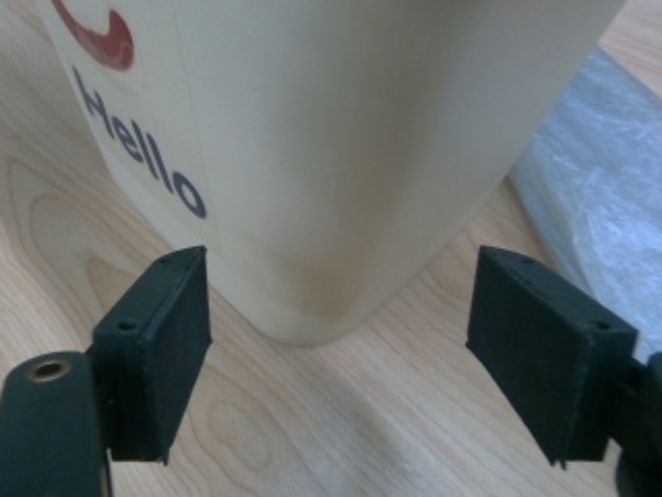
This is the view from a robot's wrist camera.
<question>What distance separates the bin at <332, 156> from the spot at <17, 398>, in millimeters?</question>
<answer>Around 53mm, point to point.</answer>
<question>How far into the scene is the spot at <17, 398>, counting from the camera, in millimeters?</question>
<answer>It's roughly 54mm from the lens.</answer>
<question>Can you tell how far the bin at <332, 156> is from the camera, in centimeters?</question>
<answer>6.8cm.</answer>
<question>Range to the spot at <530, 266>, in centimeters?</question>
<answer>Around 9.1cm.</answer>
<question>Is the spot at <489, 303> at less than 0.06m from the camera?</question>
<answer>nope</answer>
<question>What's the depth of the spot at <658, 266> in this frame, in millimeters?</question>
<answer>Looks like 169mm.</answer>
